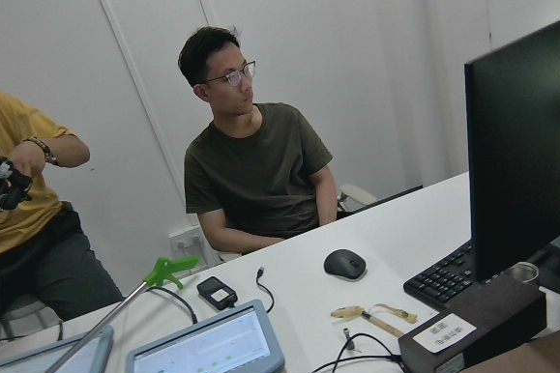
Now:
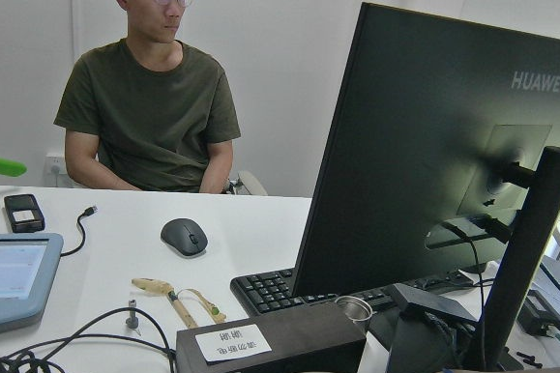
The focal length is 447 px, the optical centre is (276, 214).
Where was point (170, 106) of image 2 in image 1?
[269, 160]
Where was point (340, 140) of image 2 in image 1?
[479, 158]
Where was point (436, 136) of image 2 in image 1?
[547, 120]
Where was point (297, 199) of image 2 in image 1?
[412, 194]
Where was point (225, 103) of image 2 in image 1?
[310, 137]
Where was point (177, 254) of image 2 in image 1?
[346, 280]
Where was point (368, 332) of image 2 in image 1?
[540, 287]
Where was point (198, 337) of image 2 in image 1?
[416, 338]
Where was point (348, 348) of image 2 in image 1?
[534, 305]
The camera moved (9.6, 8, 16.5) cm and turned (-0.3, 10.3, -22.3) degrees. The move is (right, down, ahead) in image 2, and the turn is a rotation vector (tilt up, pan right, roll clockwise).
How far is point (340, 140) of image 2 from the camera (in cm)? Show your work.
Same point in image 1: (479, 158)
Lens distortion: small
Corrected for the turn = (479, 158) rotated by (0.3, -10.3, 22.3) degrees = (396, 221)
Disparity in y = 221 - 140 = 81 px
Pixels from centre = 221 - 214 = 7 px
Depth = (focal length * move down - pixels from centre * move ahead) / disparity = (447 * 8 - 7 * 16.5) / 81 = (3576 - 115.5) / 81 = 3460.5 / 81 = 42.7 cm
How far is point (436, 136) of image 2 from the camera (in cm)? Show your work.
Same point in image 1: (547, 120)
Lens distortion: small
Corrected for the turn = (547, 120) rotated by (0.3, -10.3, 22.3) degrees = (463, 212)
Disparity in y = 212 - 136 = 76 px
Pixels from centre = 212 - 214 = -2 px
Depth = (focal length * move down - pixels from centre * move ahead) / disparity = (447 * 8 - (-2) * 16.5) / 76 = (3576 - (-33)) / 76 = 3609 / 76 = 47.5 cm
